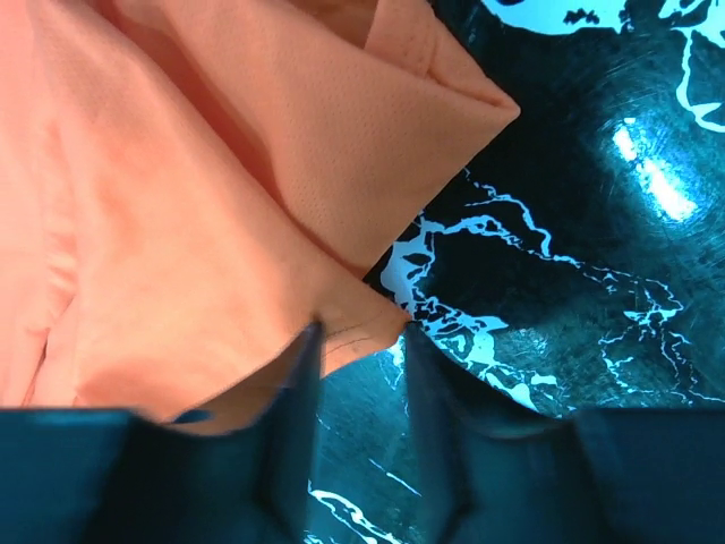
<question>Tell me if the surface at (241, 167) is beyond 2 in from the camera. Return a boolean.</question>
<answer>true</answer>
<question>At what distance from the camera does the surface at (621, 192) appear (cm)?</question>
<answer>10.7</answer>
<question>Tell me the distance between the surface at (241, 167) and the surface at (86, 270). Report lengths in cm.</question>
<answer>8.1</answer>
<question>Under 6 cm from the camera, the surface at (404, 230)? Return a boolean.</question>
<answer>false</answer>
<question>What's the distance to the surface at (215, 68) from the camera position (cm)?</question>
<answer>11.4</answer>
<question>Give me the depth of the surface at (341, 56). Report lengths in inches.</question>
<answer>3.9</answer>
